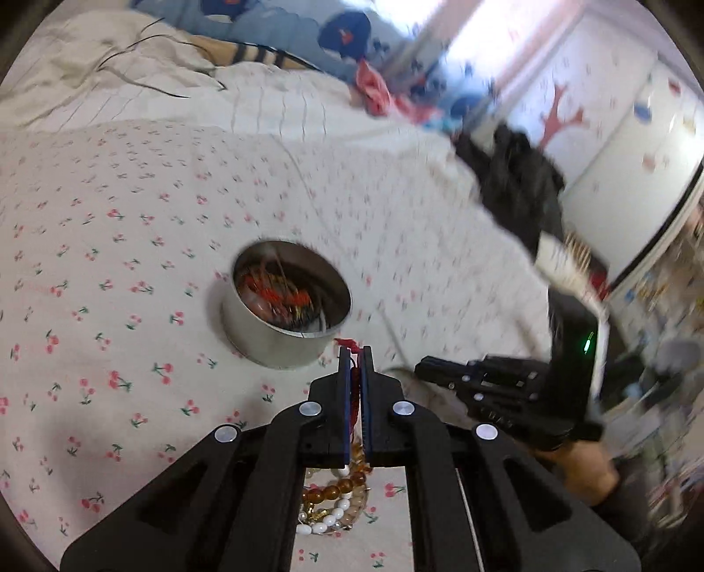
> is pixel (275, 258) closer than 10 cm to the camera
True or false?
false
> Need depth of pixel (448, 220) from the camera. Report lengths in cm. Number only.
55.0
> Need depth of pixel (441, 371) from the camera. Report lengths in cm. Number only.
21.8
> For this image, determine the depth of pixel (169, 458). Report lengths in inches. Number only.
4.5
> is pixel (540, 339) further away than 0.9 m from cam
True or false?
false
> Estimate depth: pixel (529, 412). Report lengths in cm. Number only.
14.3
